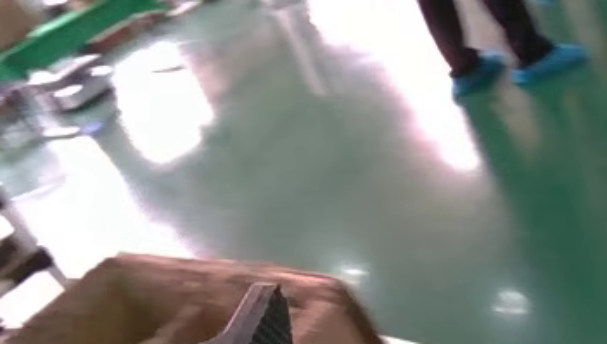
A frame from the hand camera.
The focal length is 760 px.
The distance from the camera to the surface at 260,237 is 285.6 centimetres.
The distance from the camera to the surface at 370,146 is 309.8 centimetres.
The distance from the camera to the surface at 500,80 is 306.0 centimetres.
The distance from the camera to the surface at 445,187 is 252.6 centimetres.
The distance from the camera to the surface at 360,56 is 417.0 centimetres.
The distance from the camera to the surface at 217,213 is 323.3 centimetres.
